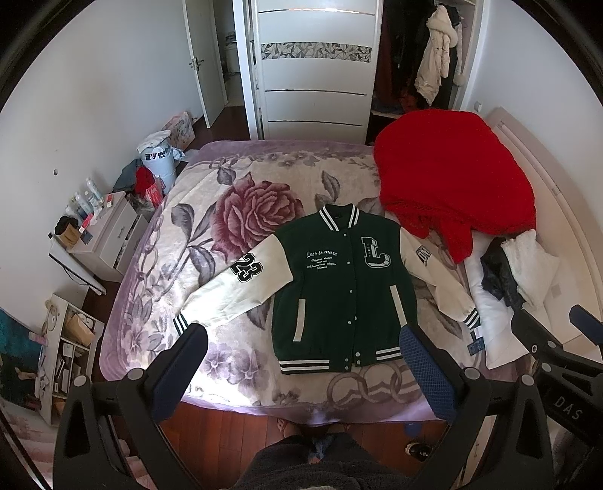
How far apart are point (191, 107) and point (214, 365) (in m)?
2.606

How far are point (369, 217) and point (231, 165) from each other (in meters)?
0.711

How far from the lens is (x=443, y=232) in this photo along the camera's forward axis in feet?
2.495

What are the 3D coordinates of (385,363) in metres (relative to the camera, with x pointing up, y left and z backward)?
(-0.300, -0.235, -0.572)

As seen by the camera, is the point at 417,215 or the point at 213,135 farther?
the point at 213,135

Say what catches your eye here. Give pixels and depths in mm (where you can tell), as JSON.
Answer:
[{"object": "green varsity jacket", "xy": [339, 294], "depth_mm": 671}, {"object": "nightstand", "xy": [109, 234], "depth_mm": 976}, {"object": "white pillow", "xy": [501, 313]}, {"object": "floral bed", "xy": [241, 211], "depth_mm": 879}, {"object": "wardrobe", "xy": [317, 68], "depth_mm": 1132}, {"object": "red blanket", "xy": [452, 177], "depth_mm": 716}]

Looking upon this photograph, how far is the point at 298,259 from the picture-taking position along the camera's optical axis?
0.742 meters

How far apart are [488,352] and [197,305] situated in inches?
37.65

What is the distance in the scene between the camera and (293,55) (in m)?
1.070

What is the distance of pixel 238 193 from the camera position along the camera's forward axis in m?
0.933

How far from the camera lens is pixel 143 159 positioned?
135.9cm

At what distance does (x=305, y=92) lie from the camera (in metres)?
1.307

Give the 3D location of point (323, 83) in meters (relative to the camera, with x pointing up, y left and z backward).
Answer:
(1.142, -0.146, -1.226)

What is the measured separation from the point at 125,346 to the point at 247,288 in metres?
0.525

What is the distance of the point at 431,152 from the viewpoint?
30.90 inches

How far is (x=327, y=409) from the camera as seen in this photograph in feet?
1.746

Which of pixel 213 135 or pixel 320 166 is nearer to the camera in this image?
pixel 320 166

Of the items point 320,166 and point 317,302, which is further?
point 320,166
